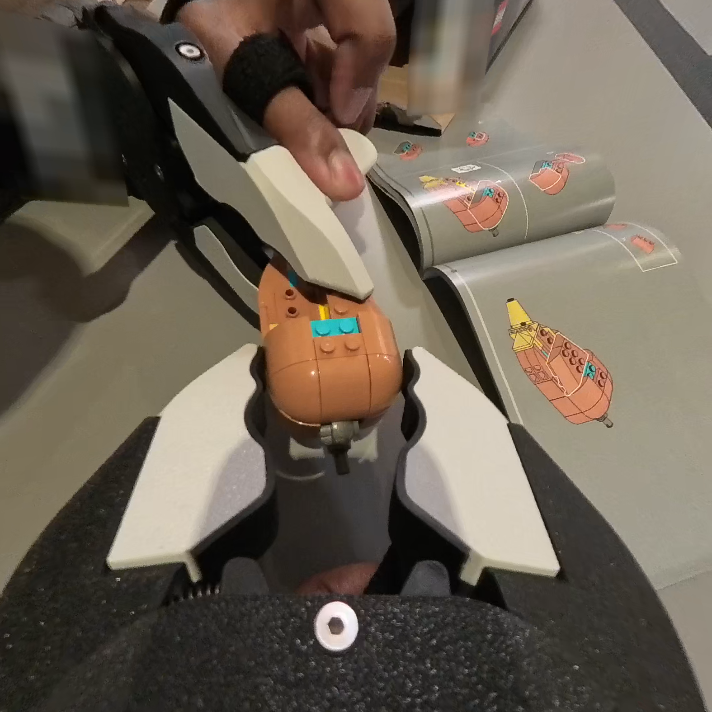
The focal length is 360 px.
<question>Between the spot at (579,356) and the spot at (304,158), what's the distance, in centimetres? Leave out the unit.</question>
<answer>16.0</answer>
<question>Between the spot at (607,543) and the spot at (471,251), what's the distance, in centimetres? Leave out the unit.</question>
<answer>19.1</answer>
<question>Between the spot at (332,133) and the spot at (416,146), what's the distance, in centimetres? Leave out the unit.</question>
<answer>20.6</answer>
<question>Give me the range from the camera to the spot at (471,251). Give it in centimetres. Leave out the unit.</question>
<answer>23.0</answer>
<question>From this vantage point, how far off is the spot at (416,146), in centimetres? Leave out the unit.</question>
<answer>30.1</answer>
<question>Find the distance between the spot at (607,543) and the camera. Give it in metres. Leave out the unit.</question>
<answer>0.067</answer>
